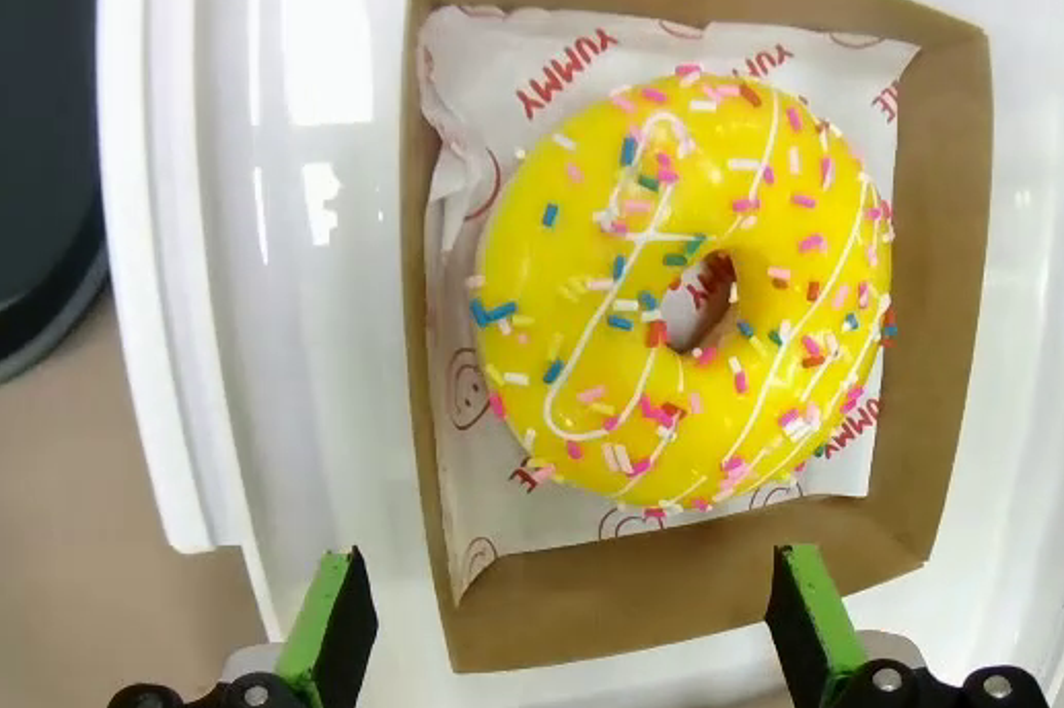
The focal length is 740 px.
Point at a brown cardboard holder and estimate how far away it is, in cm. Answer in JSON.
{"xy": [661, 587], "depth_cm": 17.3}
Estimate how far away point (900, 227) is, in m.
0.182
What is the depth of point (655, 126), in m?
0.128
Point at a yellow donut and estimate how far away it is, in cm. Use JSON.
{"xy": [692, 165], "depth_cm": 12.7}
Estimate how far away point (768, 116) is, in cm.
13.3
